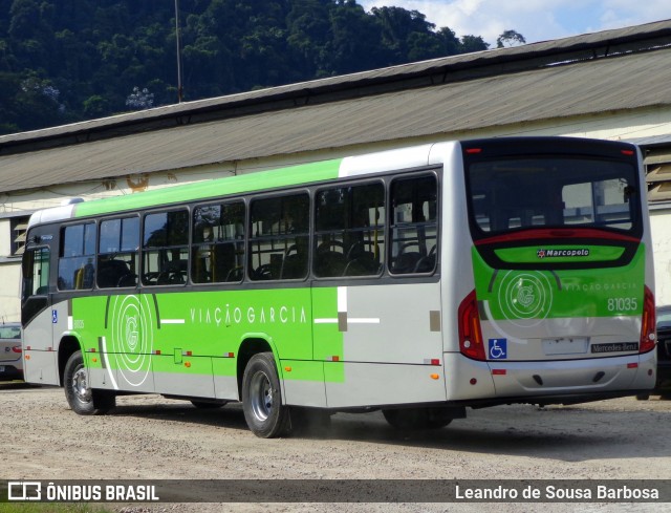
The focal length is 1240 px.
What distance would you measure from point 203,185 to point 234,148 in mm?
18698

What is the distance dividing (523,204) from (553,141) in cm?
84

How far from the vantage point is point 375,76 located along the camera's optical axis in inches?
1517

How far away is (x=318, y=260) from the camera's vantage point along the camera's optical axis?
13891mm

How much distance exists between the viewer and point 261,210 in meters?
15.0

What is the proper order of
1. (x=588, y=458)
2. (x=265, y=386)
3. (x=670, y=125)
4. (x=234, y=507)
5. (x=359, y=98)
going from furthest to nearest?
(x=359, y=98) → (x=670, y=125) → (x=265, y=386) → (x=588, y=458) → (x=234, y=507)

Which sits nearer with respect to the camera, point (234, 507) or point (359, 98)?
point (234, 507)

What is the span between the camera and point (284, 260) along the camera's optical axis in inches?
570

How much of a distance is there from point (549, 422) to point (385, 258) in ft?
14.0

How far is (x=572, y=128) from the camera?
2500 cm

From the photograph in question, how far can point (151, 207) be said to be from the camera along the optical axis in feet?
56.7

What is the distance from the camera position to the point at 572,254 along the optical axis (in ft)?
41.2

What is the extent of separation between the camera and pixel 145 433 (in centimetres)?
1559

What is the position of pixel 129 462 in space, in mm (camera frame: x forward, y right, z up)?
(12523, -2078, -2073)

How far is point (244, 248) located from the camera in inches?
598

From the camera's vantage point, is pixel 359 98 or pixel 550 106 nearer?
pixel 550 106

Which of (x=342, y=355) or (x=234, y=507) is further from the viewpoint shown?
(x=342, y=355)

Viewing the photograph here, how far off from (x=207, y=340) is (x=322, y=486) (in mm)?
5604

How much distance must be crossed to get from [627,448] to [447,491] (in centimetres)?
320

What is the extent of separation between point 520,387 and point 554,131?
14.0 metres

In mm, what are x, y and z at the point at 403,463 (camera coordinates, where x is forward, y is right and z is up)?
(11953, 651, -1989)

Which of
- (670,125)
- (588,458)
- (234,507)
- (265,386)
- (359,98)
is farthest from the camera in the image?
(359,98)

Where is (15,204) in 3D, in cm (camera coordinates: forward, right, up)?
(4016, -1036, 170)
